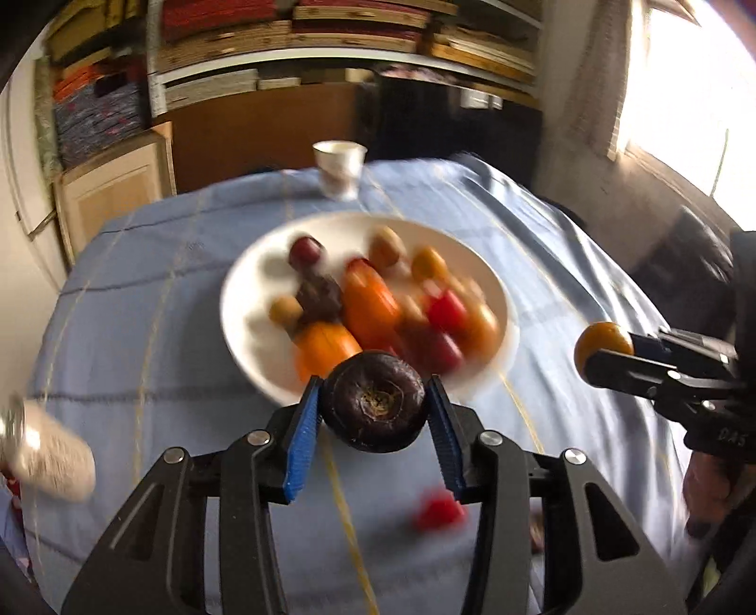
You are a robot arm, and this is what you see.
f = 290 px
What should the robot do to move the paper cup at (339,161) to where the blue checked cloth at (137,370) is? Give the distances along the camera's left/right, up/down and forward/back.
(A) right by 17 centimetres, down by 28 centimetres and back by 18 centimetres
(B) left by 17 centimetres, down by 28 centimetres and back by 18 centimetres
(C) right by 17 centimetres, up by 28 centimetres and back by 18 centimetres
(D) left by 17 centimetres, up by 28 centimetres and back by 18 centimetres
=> B
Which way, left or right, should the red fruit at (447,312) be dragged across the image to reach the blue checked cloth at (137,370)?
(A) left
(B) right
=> A
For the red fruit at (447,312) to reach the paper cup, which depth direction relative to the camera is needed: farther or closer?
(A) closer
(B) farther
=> B
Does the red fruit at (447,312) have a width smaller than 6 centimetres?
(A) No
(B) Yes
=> B
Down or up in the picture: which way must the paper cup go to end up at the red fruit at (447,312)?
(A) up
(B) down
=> B
